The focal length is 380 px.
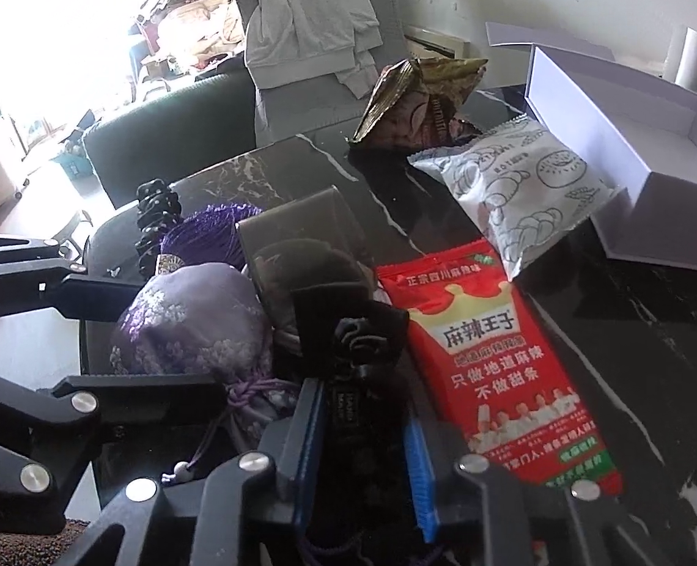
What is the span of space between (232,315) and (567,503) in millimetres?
128

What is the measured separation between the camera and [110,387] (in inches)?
3.69

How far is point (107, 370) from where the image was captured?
0.158 metres

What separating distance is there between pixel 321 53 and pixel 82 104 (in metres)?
2.303

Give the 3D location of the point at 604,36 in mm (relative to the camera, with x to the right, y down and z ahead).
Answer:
(454, -448, 443)

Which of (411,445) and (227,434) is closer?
(411,445)

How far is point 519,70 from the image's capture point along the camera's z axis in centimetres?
67.2

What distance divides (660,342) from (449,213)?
0.451 ft

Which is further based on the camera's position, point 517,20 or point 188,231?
point 517,20

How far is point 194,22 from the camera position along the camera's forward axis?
149.3cm

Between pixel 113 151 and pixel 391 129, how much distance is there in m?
0.845

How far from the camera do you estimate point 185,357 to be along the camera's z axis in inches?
5.15

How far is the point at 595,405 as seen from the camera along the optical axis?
12.5 centimetres

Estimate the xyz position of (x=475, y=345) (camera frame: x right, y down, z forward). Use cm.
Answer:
(5.2, 2.5, 14.5)

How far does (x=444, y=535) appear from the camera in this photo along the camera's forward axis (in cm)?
6.2

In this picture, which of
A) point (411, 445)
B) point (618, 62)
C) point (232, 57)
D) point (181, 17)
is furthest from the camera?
point (181, 17)

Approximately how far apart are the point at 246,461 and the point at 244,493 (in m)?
0.011

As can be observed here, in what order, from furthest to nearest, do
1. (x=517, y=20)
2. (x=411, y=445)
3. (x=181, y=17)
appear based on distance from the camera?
(x=181, y=17), (x=517, y=20), (x=411, y=445)

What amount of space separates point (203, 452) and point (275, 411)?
3.5 cm

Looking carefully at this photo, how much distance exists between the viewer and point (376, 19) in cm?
75.3

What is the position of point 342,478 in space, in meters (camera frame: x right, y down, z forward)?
(-0.003, 0.070, 0.121)

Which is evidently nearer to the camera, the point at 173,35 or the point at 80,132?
the point at 173,35

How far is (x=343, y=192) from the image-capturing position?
0.225m
